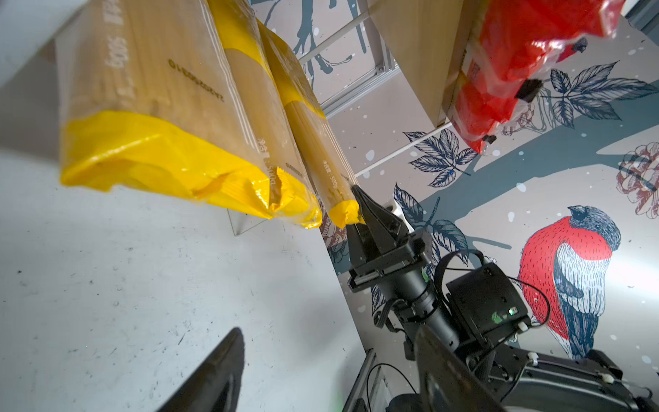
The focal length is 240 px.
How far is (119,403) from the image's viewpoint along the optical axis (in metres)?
0.179

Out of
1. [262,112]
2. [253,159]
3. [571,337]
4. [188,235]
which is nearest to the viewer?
[253,159]

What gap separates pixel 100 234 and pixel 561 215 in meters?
0.860

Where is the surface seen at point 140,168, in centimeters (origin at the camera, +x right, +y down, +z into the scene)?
(-5.6, -1.1, 7.0)

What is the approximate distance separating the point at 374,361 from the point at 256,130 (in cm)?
71.2

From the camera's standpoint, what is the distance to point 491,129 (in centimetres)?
22.4

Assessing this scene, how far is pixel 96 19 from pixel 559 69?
919 millimetres

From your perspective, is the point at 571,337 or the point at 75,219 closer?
the point at 75,219

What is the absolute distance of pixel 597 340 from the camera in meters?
0.549

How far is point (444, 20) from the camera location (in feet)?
0.555

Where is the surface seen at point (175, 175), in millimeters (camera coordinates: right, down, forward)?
(-51, -10, 80)

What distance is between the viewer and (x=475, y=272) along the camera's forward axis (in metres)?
0.278

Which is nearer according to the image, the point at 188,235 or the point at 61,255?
the point at 61,255

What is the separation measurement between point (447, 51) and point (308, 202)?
0.156 m

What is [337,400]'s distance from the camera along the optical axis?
0.439 m

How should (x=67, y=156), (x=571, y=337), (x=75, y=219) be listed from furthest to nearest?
1. (x=571, y=337)
2. (x=75, y=219)
3. (x=67, y=156)

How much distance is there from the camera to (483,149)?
265mm

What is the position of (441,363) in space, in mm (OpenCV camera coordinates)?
(34, 45, 74)

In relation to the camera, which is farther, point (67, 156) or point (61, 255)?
point (61, 255)

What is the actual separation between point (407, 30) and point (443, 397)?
0.935 feet

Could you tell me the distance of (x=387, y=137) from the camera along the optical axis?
77.1 cm

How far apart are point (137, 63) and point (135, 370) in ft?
0.740

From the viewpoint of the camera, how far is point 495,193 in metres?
0.644
